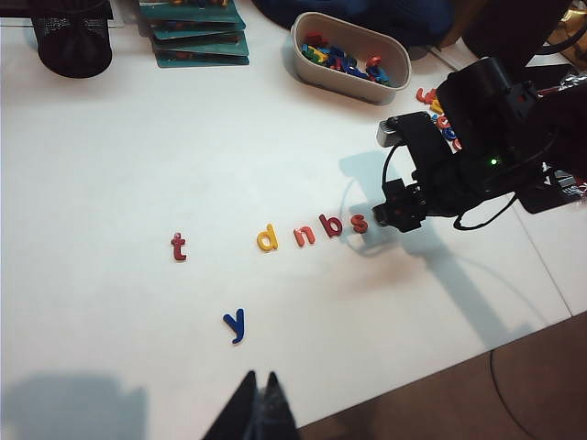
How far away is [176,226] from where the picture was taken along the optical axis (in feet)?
1.554

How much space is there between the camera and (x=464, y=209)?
43.2 cm

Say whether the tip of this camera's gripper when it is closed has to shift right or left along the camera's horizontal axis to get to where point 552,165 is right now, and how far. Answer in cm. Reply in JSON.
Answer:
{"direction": "right", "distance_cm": 20.7}

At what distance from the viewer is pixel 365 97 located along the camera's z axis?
0.649 m

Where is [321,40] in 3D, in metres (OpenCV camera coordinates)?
(0.032, -0.286, 0.662)

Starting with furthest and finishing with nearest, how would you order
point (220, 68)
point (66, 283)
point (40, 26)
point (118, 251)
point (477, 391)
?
point (477, 391), point (220, 68), point (40, 26), point (118, 251), point (66, 283)

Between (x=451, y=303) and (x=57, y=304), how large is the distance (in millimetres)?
452

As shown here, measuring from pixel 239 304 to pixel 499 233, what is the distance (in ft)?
1.321

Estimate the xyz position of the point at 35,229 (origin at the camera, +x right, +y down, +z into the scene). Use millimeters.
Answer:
(-272, 8, 427)

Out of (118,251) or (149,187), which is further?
(149,187)

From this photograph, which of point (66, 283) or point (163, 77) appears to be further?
point (163, 77)

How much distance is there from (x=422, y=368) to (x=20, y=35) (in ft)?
2.098

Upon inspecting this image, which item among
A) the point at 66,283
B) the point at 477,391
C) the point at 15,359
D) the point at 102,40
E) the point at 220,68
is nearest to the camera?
the point at 15,359

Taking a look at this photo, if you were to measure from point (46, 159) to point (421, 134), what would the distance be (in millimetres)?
417

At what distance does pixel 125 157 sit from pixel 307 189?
226 mm

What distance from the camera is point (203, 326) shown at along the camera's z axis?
0.435 metres

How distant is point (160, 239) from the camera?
462 mm

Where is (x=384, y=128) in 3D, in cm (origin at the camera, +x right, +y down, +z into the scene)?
(9.6, -10.7, 48.0)

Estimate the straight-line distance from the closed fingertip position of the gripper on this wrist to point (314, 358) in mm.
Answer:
378

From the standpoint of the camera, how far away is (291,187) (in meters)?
0.544

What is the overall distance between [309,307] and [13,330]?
11.43 inches

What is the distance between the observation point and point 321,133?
0.601m

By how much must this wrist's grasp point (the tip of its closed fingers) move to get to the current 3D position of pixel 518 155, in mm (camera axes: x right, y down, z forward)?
(185, -91, 244)

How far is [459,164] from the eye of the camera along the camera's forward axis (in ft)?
1.323

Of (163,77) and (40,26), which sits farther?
(163,77)

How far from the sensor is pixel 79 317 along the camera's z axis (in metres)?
0.404

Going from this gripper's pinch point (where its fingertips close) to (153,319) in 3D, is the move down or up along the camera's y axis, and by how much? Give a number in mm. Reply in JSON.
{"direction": "down", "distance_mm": 62}
